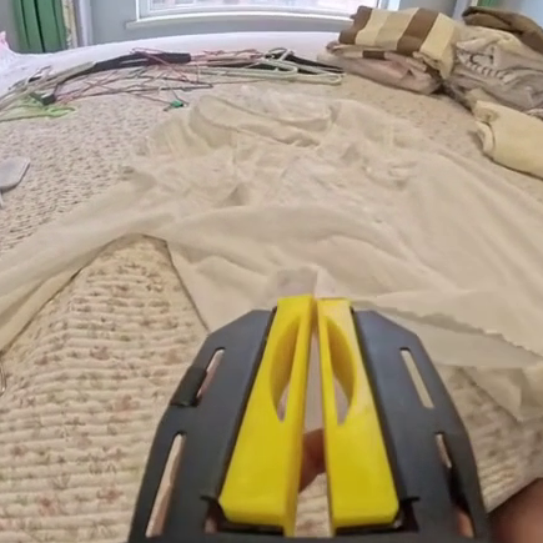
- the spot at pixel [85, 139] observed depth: 22.7 inches.
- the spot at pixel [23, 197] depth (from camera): 17.5 inches.
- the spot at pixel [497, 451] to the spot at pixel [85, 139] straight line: 28.8 inches.
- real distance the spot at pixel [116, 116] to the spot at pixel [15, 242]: 15.5 inches.
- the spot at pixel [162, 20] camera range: 68.5 inches.
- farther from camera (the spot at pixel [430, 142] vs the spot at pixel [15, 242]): The spot at pixel [430, 142].
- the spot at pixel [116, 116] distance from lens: 25.6 inches.
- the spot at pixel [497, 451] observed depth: 8.5 inches.
